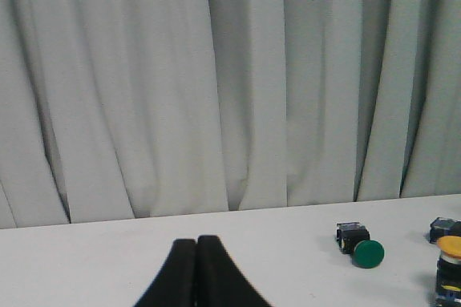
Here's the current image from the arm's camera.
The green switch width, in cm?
The green switch has a width of 3.8 cm.

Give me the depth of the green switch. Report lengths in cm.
In this image, the depth of the green switch is roughly 50.3 cm.

